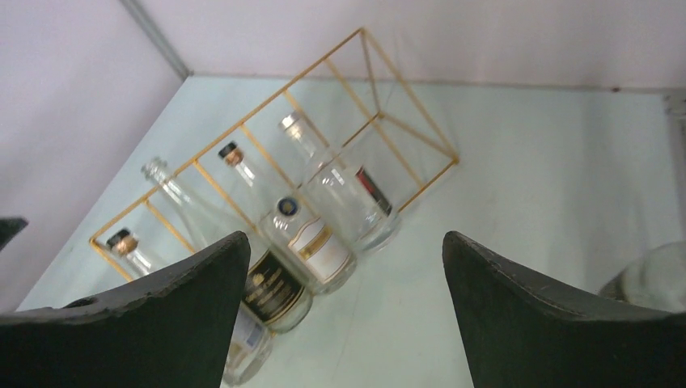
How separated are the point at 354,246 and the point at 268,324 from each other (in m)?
0.17

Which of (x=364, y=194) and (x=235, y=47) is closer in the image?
(x=364, y=194)

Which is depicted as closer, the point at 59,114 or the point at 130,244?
the point at 130,244

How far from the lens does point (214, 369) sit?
0.11 meters

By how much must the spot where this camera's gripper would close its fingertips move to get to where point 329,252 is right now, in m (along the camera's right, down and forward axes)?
(-0.022, 0.063, 0.339)

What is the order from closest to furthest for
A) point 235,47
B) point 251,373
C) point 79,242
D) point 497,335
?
point 497,335 → point 251,373 → point 79,242 → point 235,47

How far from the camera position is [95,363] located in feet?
0.20

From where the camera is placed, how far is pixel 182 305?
90 millimetres

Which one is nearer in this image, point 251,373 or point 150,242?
point 251,373

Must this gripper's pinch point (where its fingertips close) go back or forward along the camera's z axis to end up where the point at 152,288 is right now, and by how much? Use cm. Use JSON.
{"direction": "back", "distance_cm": 6.4}

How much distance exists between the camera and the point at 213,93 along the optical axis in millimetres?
918

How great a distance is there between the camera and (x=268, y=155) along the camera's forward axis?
72.0 cm

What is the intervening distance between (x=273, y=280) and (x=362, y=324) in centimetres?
15.3

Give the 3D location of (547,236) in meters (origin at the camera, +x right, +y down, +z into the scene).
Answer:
(0.306, 0.064, 0.526)

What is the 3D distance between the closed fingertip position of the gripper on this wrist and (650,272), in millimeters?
365

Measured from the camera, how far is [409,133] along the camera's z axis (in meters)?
0.69

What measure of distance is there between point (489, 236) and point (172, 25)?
2.932 feet

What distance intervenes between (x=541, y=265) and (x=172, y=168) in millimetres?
765

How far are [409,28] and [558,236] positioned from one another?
0.47m

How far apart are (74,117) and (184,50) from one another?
1.069ft

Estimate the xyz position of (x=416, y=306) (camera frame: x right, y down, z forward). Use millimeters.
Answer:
(104, 167, 517)

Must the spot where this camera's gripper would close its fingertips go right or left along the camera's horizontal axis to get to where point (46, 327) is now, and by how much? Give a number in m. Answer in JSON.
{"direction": "left", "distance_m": 0.043}

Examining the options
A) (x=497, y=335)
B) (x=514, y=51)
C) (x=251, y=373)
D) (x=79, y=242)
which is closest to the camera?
(x=497, y=335)

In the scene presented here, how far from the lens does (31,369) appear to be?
0.05 m

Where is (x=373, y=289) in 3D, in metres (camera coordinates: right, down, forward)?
(0.043, 0.149, 0.546)

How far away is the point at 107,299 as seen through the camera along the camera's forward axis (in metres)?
0.08

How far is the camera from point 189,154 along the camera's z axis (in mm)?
811
